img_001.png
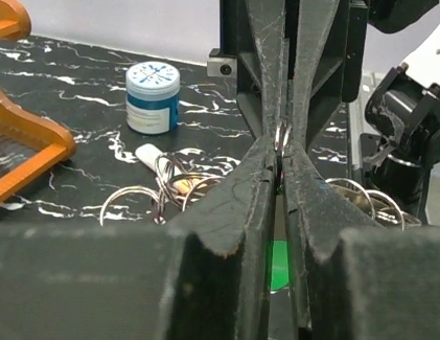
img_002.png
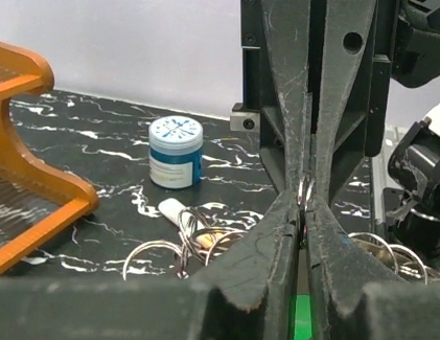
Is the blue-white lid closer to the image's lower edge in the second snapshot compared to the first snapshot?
Yes.
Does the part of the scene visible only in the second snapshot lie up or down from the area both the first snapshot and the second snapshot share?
Up.
